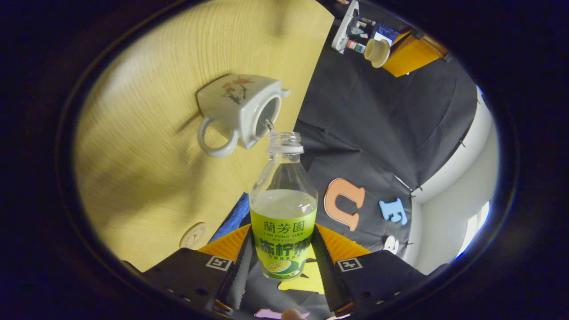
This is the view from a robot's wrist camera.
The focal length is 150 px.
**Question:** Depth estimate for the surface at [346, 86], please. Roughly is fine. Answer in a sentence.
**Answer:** The surface at [346, 86] appears at a camera distance of 78cm.

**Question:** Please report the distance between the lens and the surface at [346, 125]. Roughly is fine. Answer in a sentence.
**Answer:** The distance between the lens and the surface at [346, 125] is 88cm.

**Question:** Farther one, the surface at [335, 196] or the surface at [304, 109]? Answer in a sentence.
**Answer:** In terms of distance to the camera, between the surface at [335, 196] and the surface at [304, 109] the larger belongs to the surface at [304, 109].

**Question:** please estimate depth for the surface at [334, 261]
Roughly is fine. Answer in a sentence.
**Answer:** In camera coordinates, the surface at [334, 261] has a depth of 7cm.

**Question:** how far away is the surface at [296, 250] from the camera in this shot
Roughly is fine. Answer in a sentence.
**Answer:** In camera coordinates, the surface at [296, 250] has a depth of 10cm.

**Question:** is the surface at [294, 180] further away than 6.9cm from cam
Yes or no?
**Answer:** Yes

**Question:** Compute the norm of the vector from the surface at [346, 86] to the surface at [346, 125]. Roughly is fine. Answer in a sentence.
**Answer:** The distance of the surface at [346, 86] from the surface at [346, 125] is about 33cm.

